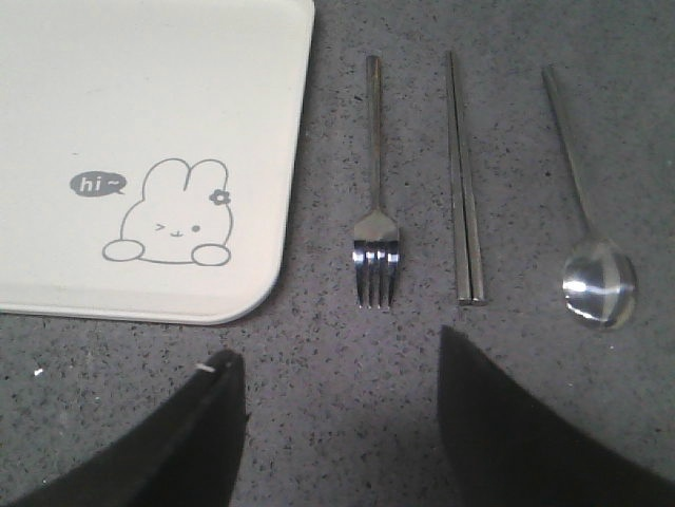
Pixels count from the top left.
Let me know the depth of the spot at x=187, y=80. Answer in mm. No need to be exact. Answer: 344 mm, roughly.
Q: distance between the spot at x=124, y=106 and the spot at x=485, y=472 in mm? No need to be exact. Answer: Estimated: 317 mm.
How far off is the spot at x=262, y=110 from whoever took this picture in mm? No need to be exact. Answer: Roughly 330 mm from the viewpoint.
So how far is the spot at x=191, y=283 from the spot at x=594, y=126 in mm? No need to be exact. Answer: Somewhere around 257 mm.
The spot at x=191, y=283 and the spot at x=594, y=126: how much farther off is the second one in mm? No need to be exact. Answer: 56 mm behind.
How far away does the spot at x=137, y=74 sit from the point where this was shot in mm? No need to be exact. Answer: About 347 mm.
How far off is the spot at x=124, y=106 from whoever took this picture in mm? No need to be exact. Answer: 333 mm or so.
